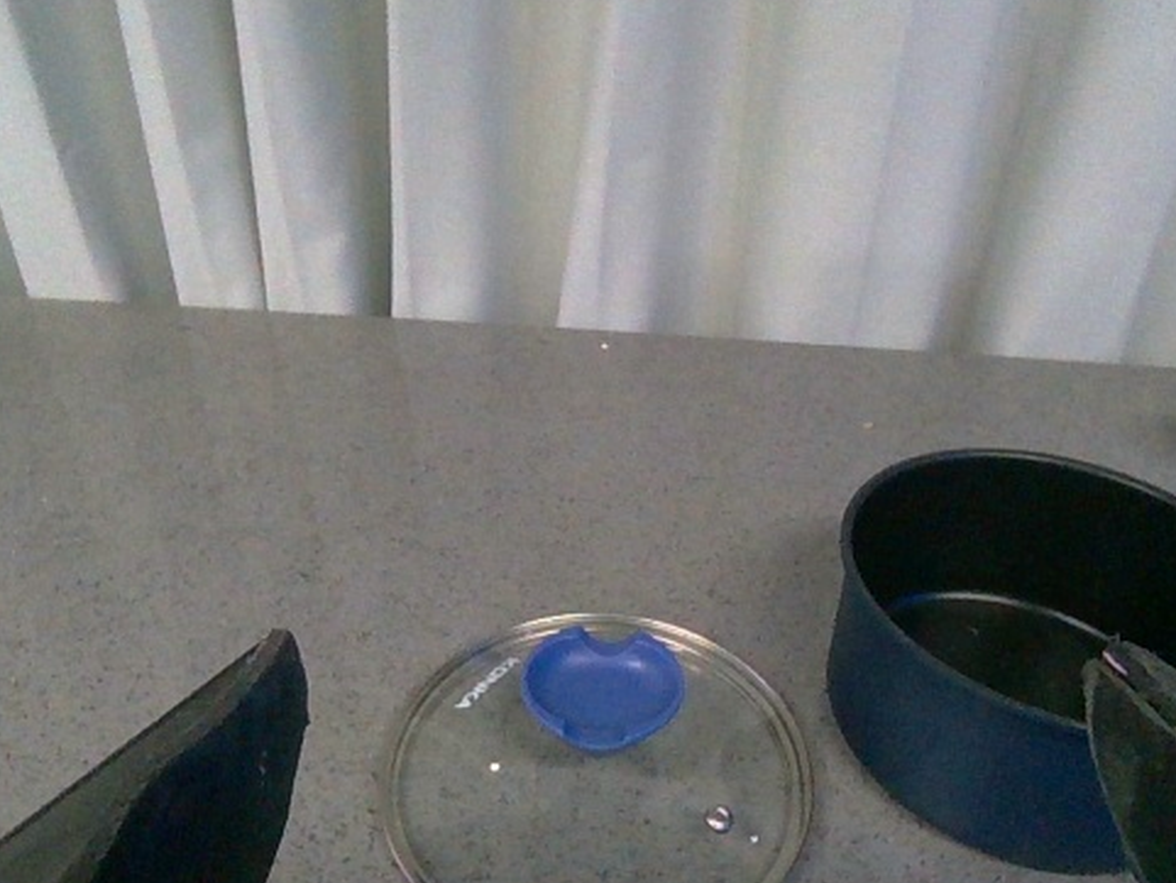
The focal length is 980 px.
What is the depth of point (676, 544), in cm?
52.1
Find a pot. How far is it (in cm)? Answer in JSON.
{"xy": [1064, 646], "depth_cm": 45.5}
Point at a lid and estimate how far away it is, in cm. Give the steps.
Location: (592, 783)
Edge pixels: (401, 873), (794, 716)
Apparent size = sqrt((794 - 401)**2 + (873 - 716)**2) = 423 px
Actual size ~ 17.1 cm
Depth = focal length * actual size / apparent size = 980 * 17.1 / 423 = 39.6 cm
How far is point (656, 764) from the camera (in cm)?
39.2
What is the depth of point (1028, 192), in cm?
67.4
